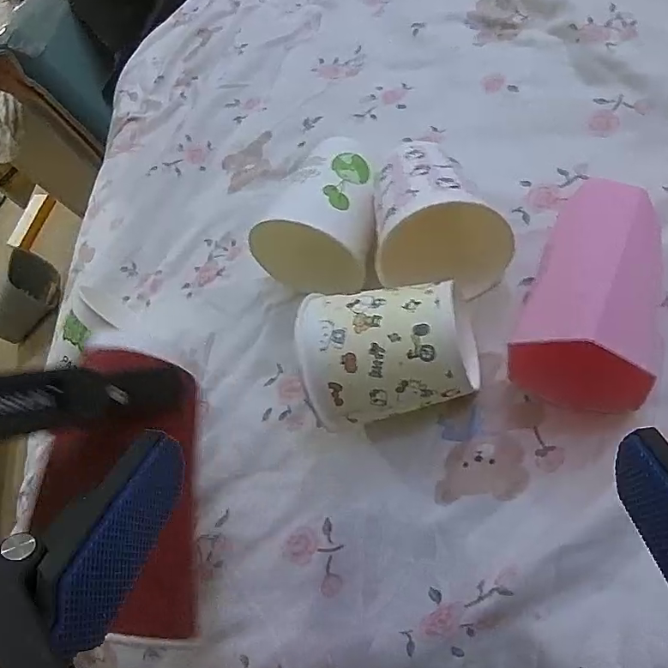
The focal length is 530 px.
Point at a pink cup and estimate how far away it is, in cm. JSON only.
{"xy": [592, 297], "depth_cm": 19.6}
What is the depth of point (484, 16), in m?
0.409
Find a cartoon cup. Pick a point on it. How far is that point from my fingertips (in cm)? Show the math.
Where the fingertips would meet: at (402, 429), depth ≈ 12.9 cm
Cartoon cup: at (385, 358), depth ≈ 22.3 cm
Forward = object depth - fingertip depth = 22.3 - 12.9 = 9.4 cm
Right of the fingertips ≈ -0.7 cm
Down from the fingertips ≈ -0.5 cm
Distance = √(forward² + right² + down²) = √(9.4² + (-0.7)² + (-0.5)²) = 9.4 cm
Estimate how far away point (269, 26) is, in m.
0.543
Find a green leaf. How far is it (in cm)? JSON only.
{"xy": [351, 168], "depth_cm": 30.4}
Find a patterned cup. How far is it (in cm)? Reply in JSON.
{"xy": [438, 220], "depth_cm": 24.2}
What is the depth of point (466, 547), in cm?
20.9
